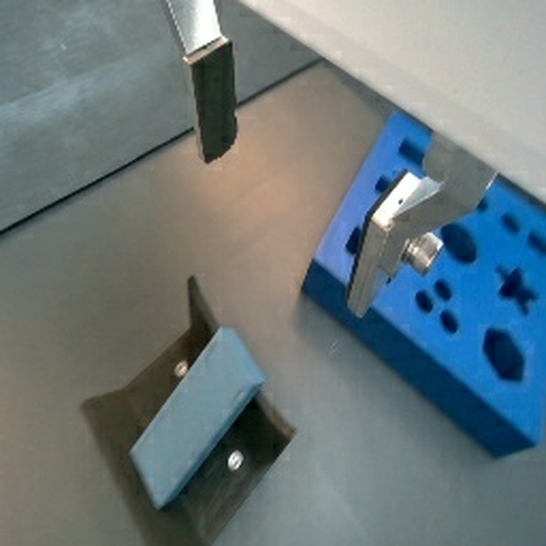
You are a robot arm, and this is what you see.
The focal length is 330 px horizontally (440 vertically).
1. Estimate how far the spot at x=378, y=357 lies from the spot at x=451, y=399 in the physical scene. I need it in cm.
They're about 7.2 cm apart.
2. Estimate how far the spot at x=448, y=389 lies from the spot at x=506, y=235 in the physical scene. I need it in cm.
They're about 17.0 cm apart.
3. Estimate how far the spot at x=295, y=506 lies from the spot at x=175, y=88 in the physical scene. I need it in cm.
They're about 37.6 cm apart.
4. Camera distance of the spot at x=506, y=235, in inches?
14.9 in.
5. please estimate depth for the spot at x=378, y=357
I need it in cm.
Estimated at 34.7 cm.
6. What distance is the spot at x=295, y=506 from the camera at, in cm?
27.8 cm from the camera.
